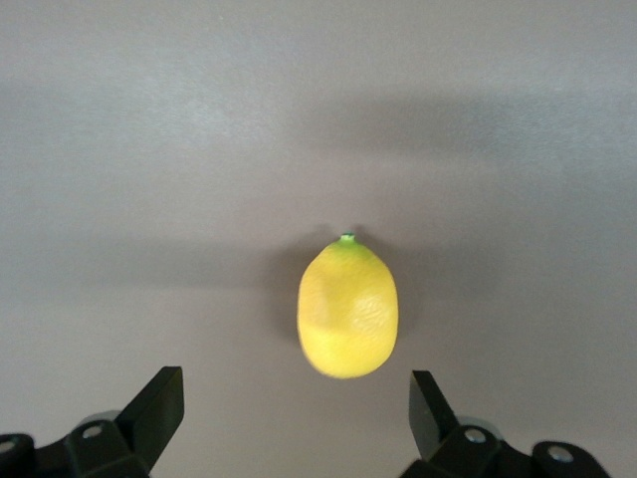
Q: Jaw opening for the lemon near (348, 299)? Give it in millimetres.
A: about 59 mm
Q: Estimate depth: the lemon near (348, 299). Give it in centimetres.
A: about 21.9 cm
